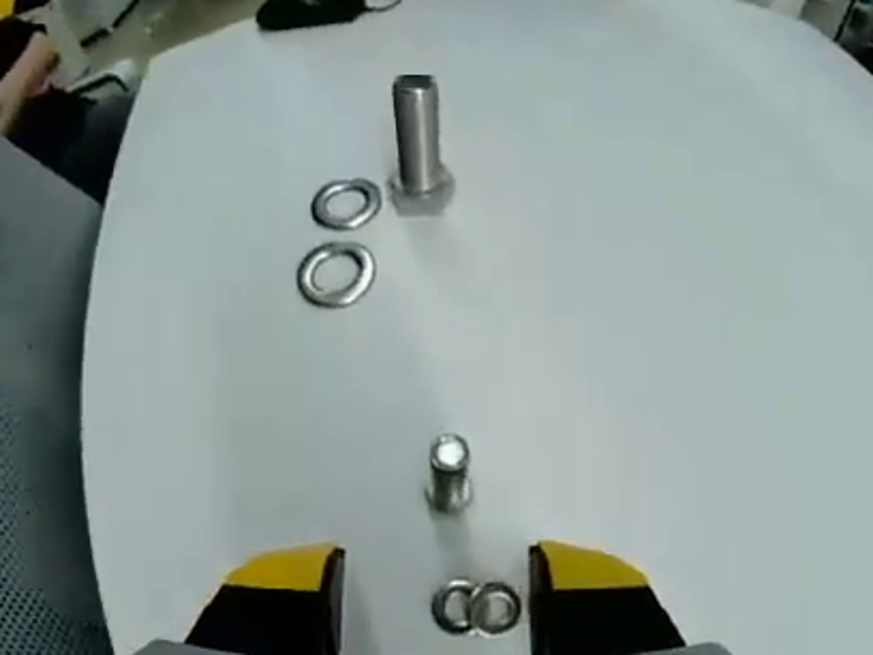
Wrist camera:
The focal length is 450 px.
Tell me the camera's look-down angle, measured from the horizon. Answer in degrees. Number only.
60

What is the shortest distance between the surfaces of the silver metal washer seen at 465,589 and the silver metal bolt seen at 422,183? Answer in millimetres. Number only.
162

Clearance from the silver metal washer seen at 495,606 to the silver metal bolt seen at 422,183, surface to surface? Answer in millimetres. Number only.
164

